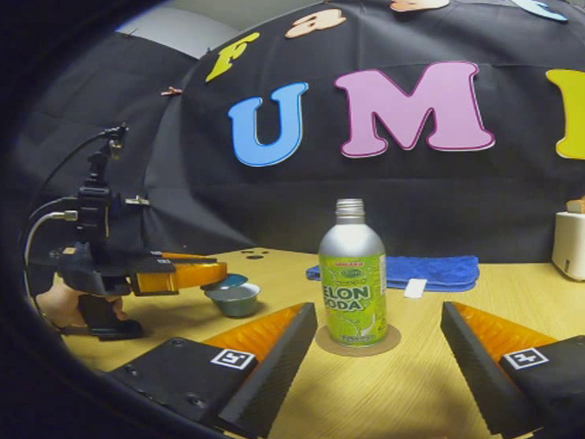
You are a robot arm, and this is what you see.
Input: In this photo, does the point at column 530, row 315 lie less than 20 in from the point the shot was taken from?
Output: yes
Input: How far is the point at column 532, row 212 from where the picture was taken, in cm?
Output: I'd say 33.0 cm.
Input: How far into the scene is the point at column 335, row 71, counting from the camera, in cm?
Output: About 54.1 cm.
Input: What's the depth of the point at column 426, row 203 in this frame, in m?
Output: Approximately 0.487 m.
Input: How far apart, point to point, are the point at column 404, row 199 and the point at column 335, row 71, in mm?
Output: The distance is about 451 mm.
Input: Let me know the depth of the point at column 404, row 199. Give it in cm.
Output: Roughly 51.6 cm.
